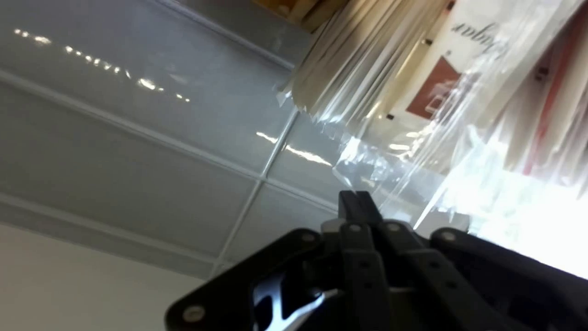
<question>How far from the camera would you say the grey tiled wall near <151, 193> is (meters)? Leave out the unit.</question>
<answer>0.309</answer>
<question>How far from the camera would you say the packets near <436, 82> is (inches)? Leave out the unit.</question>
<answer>7.0</answer>
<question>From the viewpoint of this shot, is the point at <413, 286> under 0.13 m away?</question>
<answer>yes</answer>
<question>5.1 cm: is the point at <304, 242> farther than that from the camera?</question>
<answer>yes</answer>
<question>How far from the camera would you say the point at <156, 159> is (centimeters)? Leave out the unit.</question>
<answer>29.8</answer>
